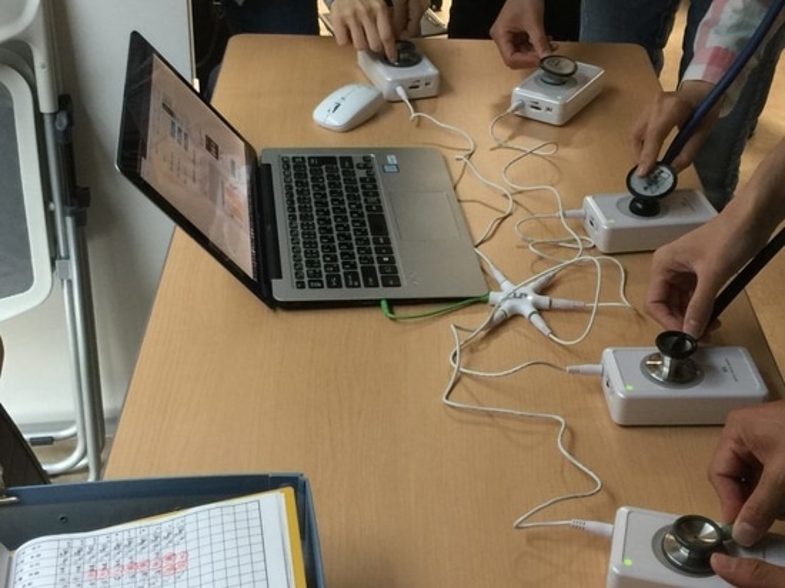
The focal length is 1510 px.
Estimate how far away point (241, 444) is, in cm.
149.6
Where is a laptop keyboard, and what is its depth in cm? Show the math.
Pixel: (337, 223)
Edge pixels: (313, 156), (360, 287)
Size in the image = sqrt((360 - 313)**2 + (287 - 156)**2) = 139 px
True size ~ 16.3 cm
Depth = focal length * true size / size in the image = 1510 * 16.3 / 139 = 177.1 cm
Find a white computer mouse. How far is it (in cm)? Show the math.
Pixel: (348, 107)
Edge pixels: (314, 120), (380, 94)
Size in the image = sqrt((380 - 314)**2 + (120 - 94)**2) = 71 px
True size ~ 9.2 cm
Depth = focal length * true size / size in the image = 1510 * 9.2 / 71 = 195.7 cm
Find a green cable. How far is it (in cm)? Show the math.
Pixel: (433, 311)
Edge pixels: (384, 314), (487, 301)
Size in the image = sqrt((487 - 384)**2 + (314 - 301)**2) = 104 px
True size ~ 11.3 cm
Depth = focal length * true size / size in the image = 1510 * 11.3 / 104 = 164.1 cm
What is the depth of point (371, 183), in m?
1.836
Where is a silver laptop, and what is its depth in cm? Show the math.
Pixel: (294, 201)
Edge pixels: (120, 127), (485, 287)
Size in the image = sqrt((485 - 120)**2 + (287 - 127)**2) = 399 px
True size ~ 45.8 cm
Depth = focal length * true size / size in the image = 1510 * 45.8 / 399 = 173.3 cm
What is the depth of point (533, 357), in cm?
160.7
